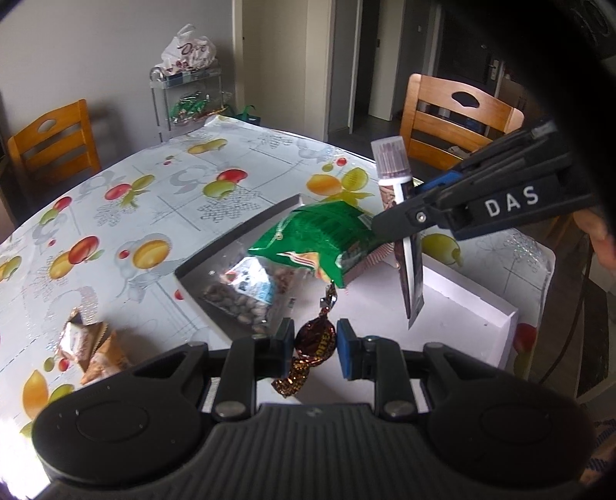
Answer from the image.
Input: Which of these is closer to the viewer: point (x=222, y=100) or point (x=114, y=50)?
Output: Point (x=114, y=50).
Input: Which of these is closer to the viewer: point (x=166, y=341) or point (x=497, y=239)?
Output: Point (x=166, y=341).
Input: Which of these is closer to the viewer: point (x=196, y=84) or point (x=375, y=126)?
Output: Point (x=196, y=84).
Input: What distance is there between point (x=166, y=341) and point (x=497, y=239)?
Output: 43.9 centimetres.
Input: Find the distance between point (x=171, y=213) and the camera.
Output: 39.5 centimetres.
